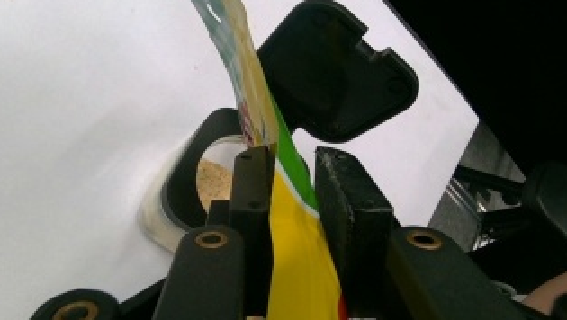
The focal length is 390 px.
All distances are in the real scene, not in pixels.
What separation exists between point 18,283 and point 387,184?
311mm

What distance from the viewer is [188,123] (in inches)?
11.66

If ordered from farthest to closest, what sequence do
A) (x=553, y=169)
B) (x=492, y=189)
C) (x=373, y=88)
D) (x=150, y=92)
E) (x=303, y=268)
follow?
(x=492, y=189), (x=553, y=169), (x=150, y=92), (x=373, y=88), (x=303, y=268)

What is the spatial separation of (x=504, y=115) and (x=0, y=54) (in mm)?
1386

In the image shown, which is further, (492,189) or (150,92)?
(492,189)

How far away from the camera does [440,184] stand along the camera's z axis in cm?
42.3

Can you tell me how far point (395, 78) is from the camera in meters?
0.187

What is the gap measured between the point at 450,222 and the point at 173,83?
134.0 centimetres

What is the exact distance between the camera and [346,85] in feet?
0.654

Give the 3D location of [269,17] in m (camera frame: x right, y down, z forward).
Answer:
(-0.014, -0.132, 0.366)

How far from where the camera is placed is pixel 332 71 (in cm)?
19.6

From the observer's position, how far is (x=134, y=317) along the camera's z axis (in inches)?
2.61

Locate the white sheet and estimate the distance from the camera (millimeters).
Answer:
[8,139], 230 millimeters

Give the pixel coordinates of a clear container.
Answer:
[182, 198]

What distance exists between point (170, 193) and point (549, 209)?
0.369m

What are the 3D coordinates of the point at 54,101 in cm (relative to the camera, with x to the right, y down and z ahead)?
(-15.2, -3.9, 25.0)

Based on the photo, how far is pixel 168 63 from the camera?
301 millimetres

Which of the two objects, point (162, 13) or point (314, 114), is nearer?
point (314, 114)

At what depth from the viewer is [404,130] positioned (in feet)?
1.370
